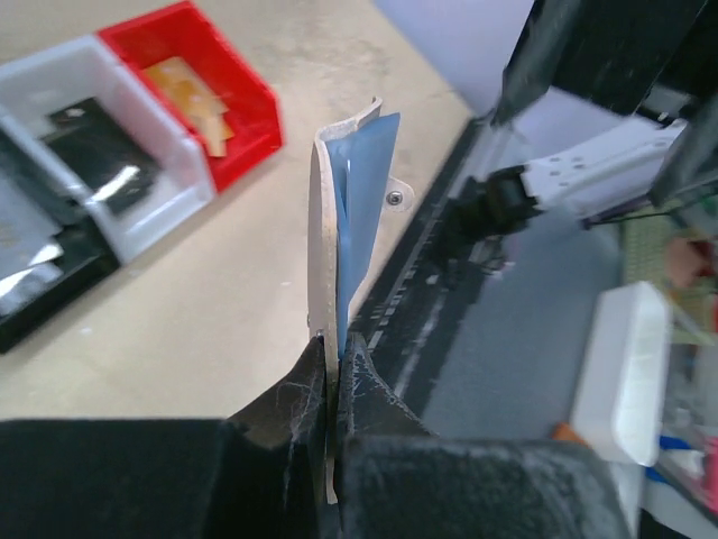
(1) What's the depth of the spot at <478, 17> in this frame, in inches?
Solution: 29.2 in
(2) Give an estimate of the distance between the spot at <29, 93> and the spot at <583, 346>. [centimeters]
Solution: 87.7 cm
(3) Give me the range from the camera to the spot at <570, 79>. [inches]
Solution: 7.6 in
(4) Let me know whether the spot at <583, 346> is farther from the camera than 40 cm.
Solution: Yes
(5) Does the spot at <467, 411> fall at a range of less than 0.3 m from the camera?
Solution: No
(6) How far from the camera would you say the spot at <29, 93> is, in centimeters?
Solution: 39.5 cm
